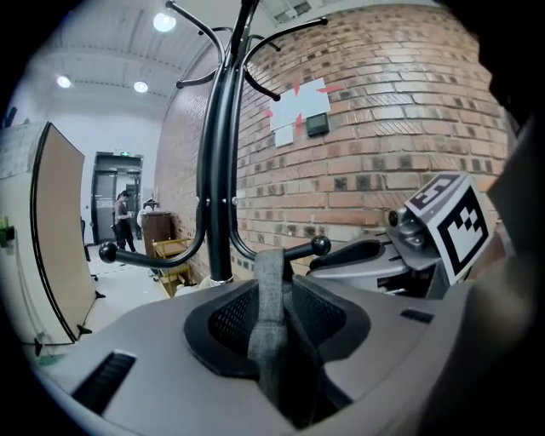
Query: i need the depth for the knobbed hook near (318, 246)
Not visible? Then just say "N/A".
Result: 11.8 cm.
